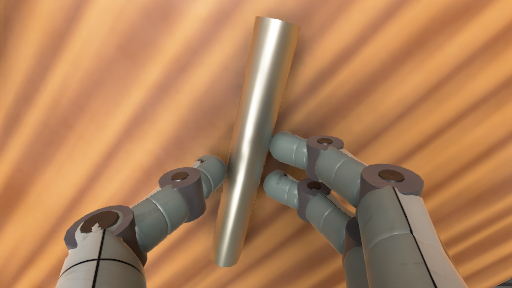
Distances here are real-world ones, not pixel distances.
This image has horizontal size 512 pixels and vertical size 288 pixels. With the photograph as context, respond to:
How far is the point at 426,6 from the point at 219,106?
0.353ft

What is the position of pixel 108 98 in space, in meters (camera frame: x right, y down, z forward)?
(-0.078, -0.024, 0.124)

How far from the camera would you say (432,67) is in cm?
11.7

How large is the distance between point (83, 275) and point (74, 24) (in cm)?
11.1

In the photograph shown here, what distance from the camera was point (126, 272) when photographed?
62 millimetres

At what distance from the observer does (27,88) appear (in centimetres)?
12.2

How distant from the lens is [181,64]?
117 mm

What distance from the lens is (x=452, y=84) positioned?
0.396 ft

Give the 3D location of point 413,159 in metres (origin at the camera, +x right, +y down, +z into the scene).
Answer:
(0.093, 0.009, 0.138)

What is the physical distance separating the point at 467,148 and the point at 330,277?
0.414ft

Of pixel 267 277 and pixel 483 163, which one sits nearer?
pixel 483 163

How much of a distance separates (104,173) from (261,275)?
13.1 centimetres

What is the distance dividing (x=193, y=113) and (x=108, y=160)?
0.06m

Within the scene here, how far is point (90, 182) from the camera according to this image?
0.14 metres

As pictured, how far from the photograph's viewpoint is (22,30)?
0.11 m

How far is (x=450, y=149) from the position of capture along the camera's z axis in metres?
0.14

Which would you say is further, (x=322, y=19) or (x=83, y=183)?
(x=83, y=183)

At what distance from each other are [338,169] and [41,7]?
14.9cm

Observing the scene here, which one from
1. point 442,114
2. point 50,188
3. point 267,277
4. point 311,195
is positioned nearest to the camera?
point 311,195

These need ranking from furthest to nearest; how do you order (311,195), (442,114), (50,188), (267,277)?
1. (267,277)
2. (50,188)
3. (442,114)
4. (311,195)

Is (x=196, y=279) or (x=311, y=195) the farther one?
(x=196, y=279)

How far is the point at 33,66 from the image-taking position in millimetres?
118

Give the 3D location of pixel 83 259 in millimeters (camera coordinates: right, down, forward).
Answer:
(-46, 31, 63)
